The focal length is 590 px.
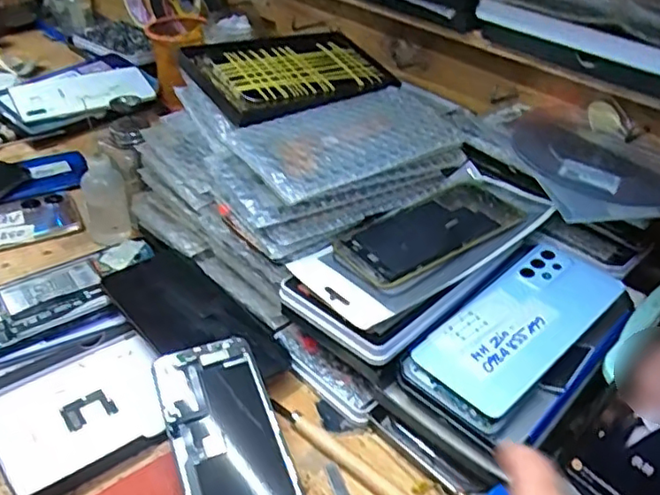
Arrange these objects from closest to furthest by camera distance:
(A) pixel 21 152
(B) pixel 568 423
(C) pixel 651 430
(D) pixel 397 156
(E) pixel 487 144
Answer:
(C) pixel 651 430 < (B) pixel 568 423 < (D) pixel 397 156 < (E) pixel 487 144 < (A) pixel 21 152

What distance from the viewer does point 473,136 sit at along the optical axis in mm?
481

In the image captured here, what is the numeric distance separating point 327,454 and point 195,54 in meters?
0.32

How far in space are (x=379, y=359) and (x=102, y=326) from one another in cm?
22.4

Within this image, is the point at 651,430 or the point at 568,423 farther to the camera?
the point at 568,423

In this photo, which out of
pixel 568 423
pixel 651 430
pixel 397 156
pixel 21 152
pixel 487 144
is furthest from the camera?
pixel 21 152

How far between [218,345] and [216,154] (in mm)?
149

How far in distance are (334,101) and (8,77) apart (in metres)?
0.55

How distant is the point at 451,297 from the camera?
16.56 inches

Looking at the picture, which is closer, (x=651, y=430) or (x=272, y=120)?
(x=651, y=430)

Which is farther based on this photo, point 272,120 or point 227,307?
point 227,307

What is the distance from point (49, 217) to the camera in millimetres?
575

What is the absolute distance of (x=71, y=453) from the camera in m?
0.40

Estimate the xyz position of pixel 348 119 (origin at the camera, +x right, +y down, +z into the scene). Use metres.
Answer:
(0.014, -0.100, 0.462)

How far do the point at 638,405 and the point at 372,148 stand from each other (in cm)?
23.9

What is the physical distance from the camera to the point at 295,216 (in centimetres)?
42.4

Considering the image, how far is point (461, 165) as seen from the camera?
1.610 feet

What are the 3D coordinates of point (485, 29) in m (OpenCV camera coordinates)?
(0.121, -0.169, 0.460)

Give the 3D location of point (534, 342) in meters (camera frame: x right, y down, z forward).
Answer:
(0.135, 0.063, 0.392)

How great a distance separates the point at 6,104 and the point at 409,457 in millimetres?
601

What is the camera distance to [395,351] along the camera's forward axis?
0.39 m

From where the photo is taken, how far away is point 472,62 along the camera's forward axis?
544 millimetres

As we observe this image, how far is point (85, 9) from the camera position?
36.03 inches
